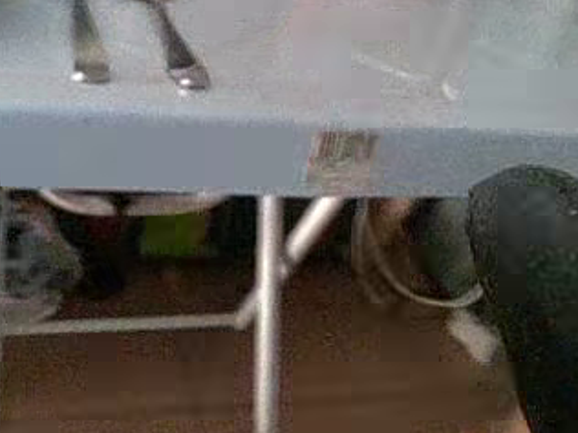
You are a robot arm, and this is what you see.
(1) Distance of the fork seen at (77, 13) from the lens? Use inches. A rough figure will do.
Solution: 15 in
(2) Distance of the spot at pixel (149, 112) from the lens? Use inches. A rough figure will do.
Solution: 12 in
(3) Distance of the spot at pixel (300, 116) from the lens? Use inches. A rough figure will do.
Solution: 13 in
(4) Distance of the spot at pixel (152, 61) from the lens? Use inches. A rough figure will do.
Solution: 14 in
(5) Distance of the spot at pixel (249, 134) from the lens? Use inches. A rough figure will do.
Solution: 13 in
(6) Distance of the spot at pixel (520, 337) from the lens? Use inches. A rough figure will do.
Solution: 4 in
